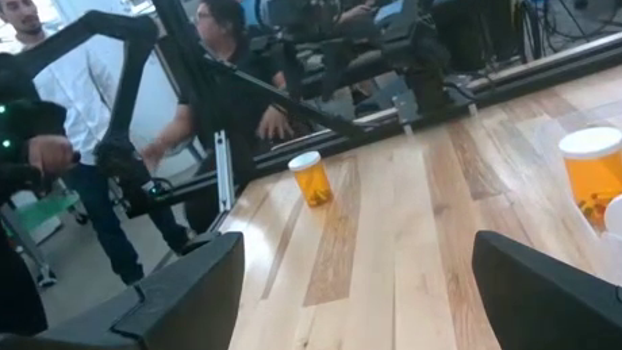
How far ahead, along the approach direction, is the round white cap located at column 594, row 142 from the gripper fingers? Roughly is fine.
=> 23 centimetres.
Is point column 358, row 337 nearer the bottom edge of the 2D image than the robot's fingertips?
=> Yes.
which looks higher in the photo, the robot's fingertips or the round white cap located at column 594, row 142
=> The round white cap located at column 594, row 142.
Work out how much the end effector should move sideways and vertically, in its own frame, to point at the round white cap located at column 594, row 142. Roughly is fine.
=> Right 20 centimetres; down 4 centimetres.
